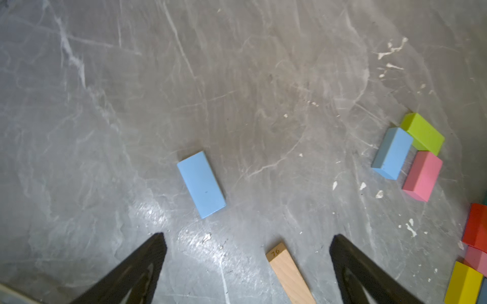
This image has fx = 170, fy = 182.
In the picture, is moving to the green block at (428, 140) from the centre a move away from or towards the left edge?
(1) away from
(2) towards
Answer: 1
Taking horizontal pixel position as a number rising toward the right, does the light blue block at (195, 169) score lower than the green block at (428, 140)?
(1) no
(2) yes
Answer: 2
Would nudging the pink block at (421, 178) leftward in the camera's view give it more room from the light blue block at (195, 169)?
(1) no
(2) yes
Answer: 1
